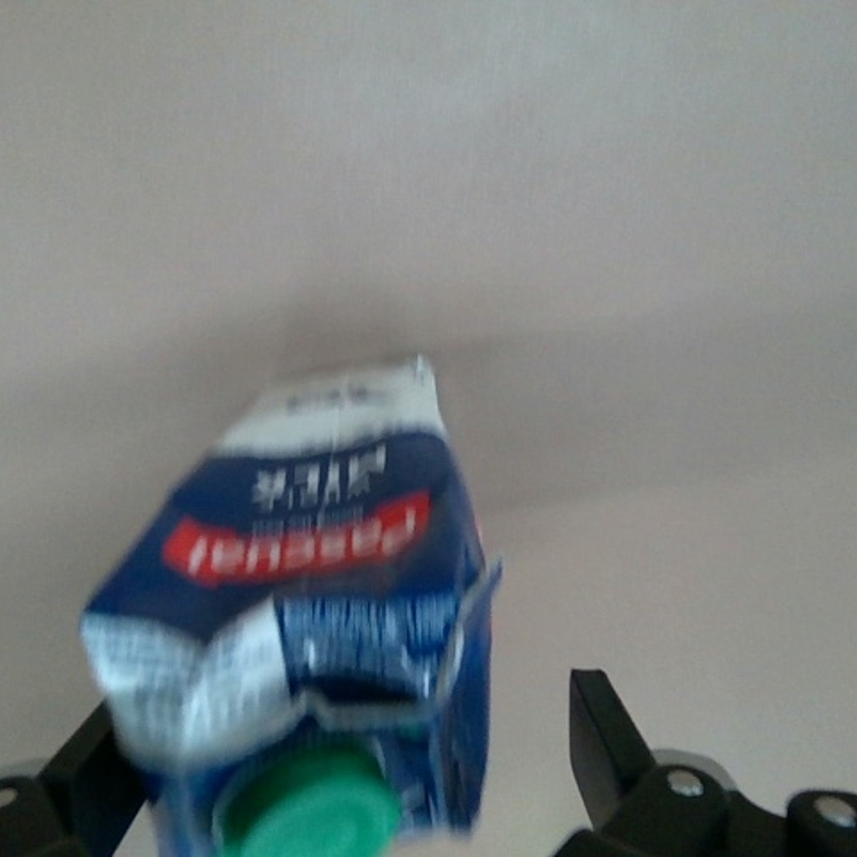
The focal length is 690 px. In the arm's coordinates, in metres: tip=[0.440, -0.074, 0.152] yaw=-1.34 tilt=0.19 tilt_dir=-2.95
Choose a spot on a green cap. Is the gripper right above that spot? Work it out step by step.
Green cap: pixel (304, 800)
Spot straight below the gripper: (385, 464)
Offset right in the picture ≈ -0.007 m
Offset up in the picture ≈ 0.015 m (as if seen from straight overhead; perspective puts the point's pixel below the landing spot)
Picture right, in the arm's axes = (cos(yaw), sin(yaw)) = (cos(-1.34), sin(-1.34)) = (0.229, -0.973)
Picture up, in the arm's axes = (-sin(yaw), cos(yaw)) = (0.973, 0.229)
Move = offset right · picture right + offset up · picture up = -0.007 · (0.229, -0.973) + 0.015 · (0.973, 0.229) = (0.013, 0.010) m
Goal = tip + move = (0.440, -0.074) + (0.013, 0.010) = (0.453, -0.064) m
Distance to move = √(0.013² + 0.010²) = 0.016 m
Lined up (within 0.02 m)? 0.016 < 0.02, so yes
